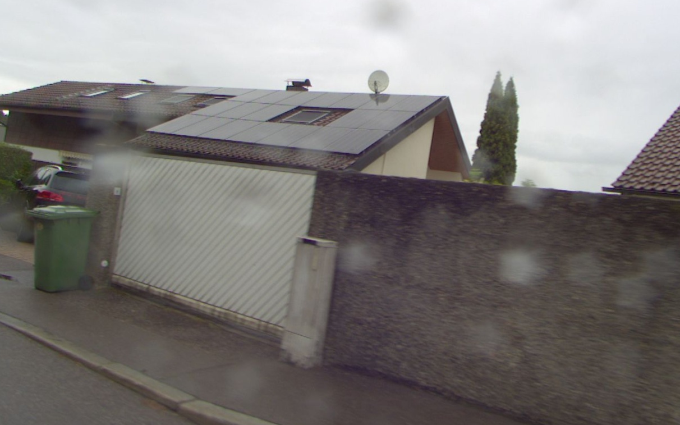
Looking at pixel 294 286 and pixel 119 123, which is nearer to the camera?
pixel 294 286

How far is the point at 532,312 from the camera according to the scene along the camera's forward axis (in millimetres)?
4149

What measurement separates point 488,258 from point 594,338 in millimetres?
1003

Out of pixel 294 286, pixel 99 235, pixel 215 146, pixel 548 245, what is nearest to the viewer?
pixel 548 245

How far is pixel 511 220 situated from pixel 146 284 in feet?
16.6

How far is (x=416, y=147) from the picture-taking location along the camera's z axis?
17.5 m

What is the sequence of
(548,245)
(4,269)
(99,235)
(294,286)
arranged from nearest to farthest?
(548,245)
(294,286)
(99,235)
(4,269)

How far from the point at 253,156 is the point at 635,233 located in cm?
1206

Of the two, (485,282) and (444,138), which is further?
(444,138)

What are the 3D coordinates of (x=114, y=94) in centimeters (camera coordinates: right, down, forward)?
(-966, -488, 2478)

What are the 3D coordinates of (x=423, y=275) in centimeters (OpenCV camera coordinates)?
(73, 53, 474)

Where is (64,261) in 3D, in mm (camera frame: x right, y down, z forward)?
(-3513, 613, 7378)

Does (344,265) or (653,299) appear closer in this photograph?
(653,299)

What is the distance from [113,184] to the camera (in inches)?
305

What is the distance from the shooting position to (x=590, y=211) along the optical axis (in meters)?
3.99

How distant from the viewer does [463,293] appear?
4.51 metres

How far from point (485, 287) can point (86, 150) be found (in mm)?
22788

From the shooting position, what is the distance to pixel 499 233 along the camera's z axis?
14.4 ft

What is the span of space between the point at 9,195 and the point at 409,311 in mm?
15818

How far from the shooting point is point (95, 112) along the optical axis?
21.8m

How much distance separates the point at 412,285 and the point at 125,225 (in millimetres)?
4779

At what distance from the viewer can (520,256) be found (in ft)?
14.0

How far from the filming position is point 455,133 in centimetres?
1912
